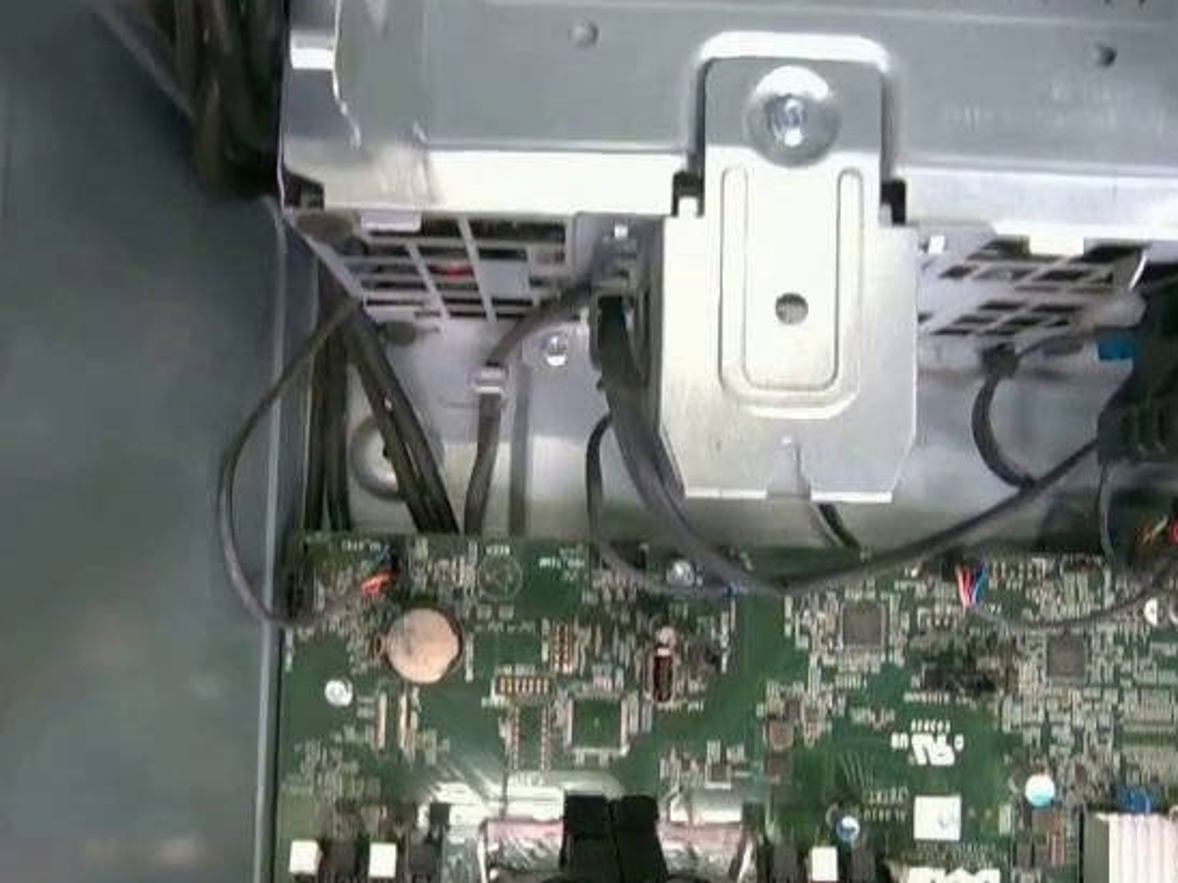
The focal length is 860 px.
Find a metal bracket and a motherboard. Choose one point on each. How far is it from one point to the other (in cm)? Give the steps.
Metal bracket: pixel (785, 312), depth ~ 16.1 cm
Motherboard: pixel (1037, 793), depth ~ 22.9 cm
Offset across the image ~ 14.4 cm
Depth offset = 22.9 - 16.1 = 6.8 cm
Total distance = sqrt(offset across the image**2 + depth offset**2) = sqrt(14.4**2 + 6.8**2) = 15.9 cm
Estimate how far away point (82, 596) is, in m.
0.137
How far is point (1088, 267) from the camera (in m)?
0.183
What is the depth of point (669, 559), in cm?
23.9
